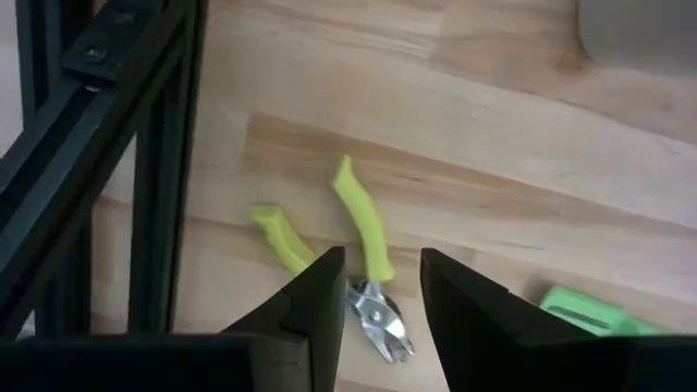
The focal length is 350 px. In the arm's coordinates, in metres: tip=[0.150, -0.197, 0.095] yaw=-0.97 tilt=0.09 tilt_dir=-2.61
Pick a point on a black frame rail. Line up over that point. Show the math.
Black frame rail: at (154, 163)
Going straight down, the gripper lands at: (371, 159)
Offset right in the image ≈ -0.116 m
Offset up in the image ≈ 0.003 m
Image right, in the arm's axes = (cos(yaw), sin(yaw)) = (cos(-0.97), sin(-0.97)) = (0.565, -0.825)
Image up, in the arm's axes = (-sin(yaw), cos(yaw)) = (0.825, 0.565)
Move = offset right × image right + offset up × image up = -0.116 × (0.565, -0.825) + 0.003 × (0.825, 0.565) = (-0.063, 0.097) m
Target = tip + move = (0.150, -0.197) + (-0.063, 0.097) = (0.087, -0.100) m
Length of the move = √((-0.063)² + 0.097²) = 0.116 m
Lined up before the move (within 0.02 m)? 0.116 ≥ 0.02, so no
